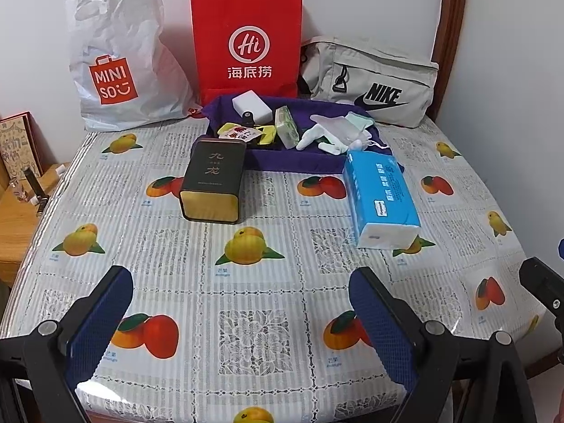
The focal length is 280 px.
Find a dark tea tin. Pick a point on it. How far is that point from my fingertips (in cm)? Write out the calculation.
Where the fingertips would meet: at (240, 264), depth ≈ 13.1 cm
Dark tea tin: at (214, 183), depth ≈ 36.7 cm
Ahead = object depth - fingertip depth = 36.7 - 13.1 = 23.6 cm
Right of the fingertips ≈ -3.5 cm
Down from the fingertips ≈ -4.6 cm
Distance = √(ahead² + right² + down²) = √(23.6² + (-3.5)² + (-4.6)²) = 24.3 cm
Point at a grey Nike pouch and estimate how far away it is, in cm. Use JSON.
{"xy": [373, 81], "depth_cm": 54.7}
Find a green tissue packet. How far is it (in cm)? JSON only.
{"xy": [286, 126], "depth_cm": 48.5}
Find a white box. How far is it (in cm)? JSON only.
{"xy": [252, 106], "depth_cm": 54.7}
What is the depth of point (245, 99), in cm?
55.9
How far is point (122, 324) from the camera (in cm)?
28.4
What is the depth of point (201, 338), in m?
0.279
